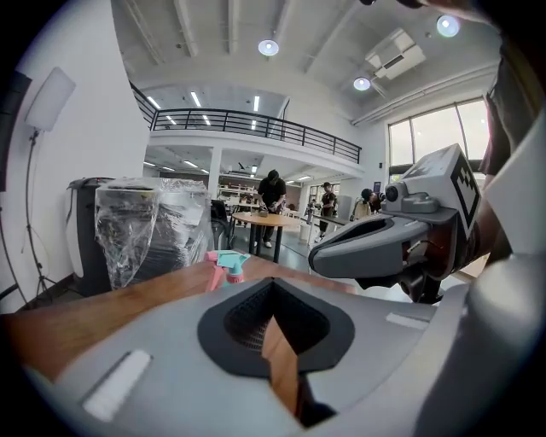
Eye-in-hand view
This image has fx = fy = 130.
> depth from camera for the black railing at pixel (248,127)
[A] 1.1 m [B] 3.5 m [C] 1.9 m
B
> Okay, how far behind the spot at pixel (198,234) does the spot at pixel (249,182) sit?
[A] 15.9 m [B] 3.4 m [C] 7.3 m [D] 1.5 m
B
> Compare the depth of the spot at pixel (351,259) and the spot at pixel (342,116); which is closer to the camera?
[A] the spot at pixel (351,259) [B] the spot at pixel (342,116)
A
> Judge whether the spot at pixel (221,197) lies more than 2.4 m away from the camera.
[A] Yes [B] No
A
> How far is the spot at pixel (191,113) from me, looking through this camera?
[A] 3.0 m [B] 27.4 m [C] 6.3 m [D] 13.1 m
A
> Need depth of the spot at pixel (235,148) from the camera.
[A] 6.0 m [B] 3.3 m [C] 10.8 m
B
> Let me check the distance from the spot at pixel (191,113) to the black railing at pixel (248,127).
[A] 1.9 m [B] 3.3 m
A
